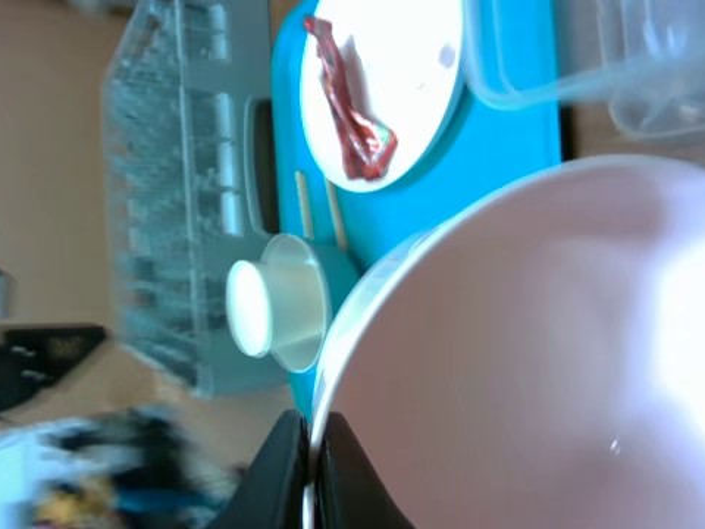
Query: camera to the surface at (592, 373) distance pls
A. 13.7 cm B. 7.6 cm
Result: A. 13.7 cm
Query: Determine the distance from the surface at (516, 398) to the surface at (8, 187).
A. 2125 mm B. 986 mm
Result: B. 986 mm
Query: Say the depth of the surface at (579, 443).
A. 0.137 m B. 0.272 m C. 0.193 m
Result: A. 0.137 m
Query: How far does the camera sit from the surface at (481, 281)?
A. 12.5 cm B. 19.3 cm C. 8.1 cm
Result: A. 12.5 cm
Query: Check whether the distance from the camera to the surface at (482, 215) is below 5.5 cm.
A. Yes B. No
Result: B. No
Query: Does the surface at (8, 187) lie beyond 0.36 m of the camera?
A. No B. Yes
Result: B. Yes
